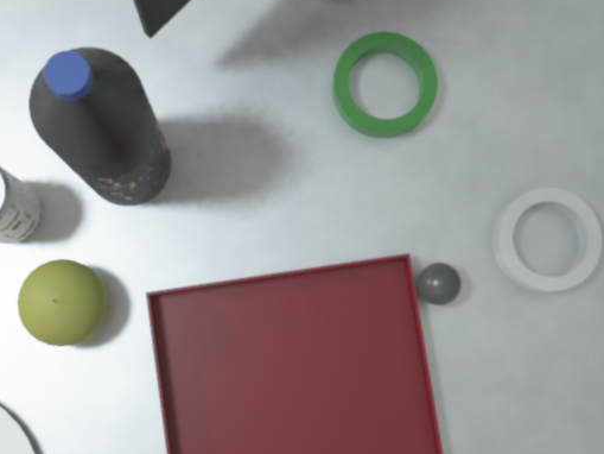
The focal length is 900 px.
> Tell me the distance from the camera to the spot at 120,181. I need it in centimeters. Tell me briefly.
About 76.8 centimeters.
> the ball at pixel 439,283 or the bottle at pixel 101,124 nearer to camera
Answer in a sentence.
The bottle is closest.
> Given the spot at 101,137 and the spot at 49,265, return the one closer to the camera. Answer in a sentence.
That's the spot at 101,137.
> How distant is the ball at pixel 439,283 from the bottle at pixel 101,124 (centimeters)? Tell me briefly.
Estimated: 37.7 centimeters.
> Checking: how far is the spot at 94,94 from my camera right now (centimeters)? Tell me briefly.
Looks like 62.4 centimeters.
> Give me the range from the camera to the spot at 114,32. I need it in centimeters. Tell me briefly.
92.3 centimeters, roughly.
